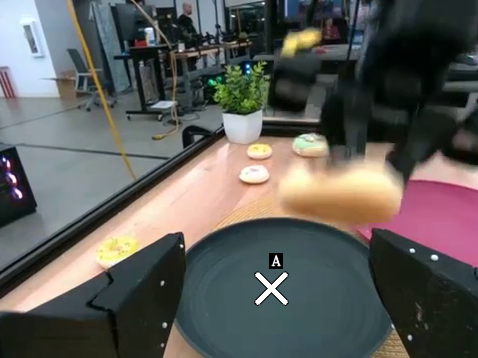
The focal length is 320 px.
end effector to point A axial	15.4 centimeters
